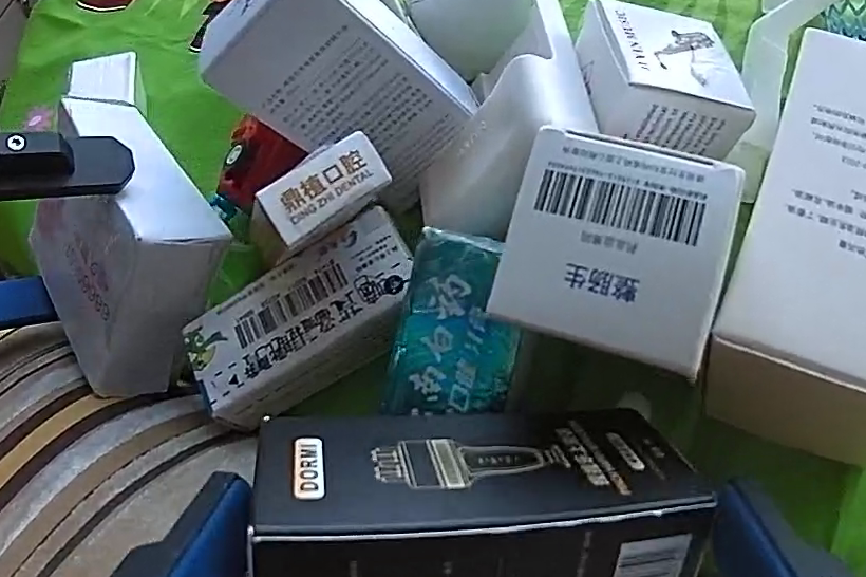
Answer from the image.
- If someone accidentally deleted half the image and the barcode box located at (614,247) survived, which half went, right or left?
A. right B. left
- B. left
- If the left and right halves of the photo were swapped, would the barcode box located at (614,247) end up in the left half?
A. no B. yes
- B. yes
